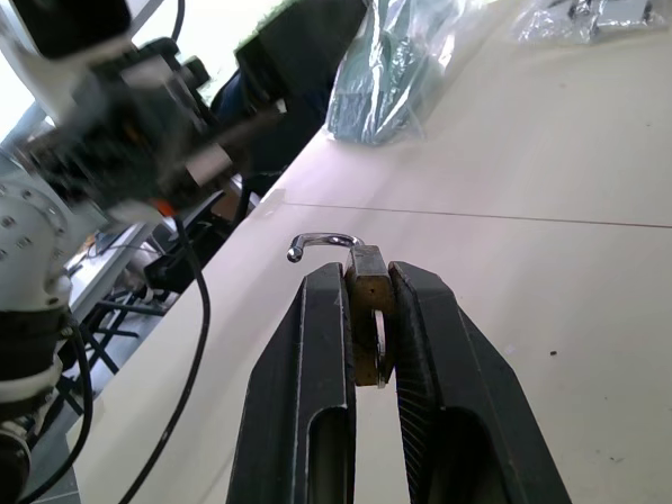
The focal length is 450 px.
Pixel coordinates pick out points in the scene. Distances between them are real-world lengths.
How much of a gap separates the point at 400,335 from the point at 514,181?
0.964 feet

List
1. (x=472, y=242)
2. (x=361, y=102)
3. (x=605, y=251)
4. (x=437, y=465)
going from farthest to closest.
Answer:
(x=361, y=102)
(x=472, y=242)
(x=605, y=251)
(x=437, y=465)

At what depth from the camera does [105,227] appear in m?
0.227

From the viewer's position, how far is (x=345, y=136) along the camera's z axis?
0.583 metres

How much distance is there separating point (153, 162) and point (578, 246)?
238 millimetres

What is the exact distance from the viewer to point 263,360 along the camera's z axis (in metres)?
0.069

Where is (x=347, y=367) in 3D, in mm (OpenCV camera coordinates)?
(2, 17, 65)

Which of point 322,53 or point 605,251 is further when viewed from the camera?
point 605,251

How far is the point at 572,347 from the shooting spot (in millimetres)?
229

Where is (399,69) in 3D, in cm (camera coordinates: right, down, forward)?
(7.1, -20.7, 50.3)

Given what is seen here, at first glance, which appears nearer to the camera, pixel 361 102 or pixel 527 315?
pixel 527 315

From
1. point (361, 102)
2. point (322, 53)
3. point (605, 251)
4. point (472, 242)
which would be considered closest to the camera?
point (322, 53)

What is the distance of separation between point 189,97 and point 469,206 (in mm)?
251

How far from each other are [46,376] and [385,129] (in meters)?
0.398

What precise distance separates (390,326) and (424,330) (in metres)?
0.016

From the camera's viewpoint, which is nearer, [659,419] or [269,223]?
[659,419]

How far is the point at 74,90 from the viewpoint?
16.1 centimetres

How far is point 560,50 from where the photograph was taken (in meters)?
0.409

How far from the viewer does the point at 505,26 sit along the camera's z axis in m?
0.498

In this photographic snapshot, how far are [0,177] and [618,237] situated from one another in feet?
1.056

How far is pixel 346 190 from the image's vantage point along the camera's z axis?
52.8cm

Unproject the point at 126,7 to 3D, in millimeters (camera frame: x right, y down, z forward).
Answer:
(-77, -90, 161)

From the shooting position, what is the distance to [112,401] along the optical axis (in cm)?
59.1
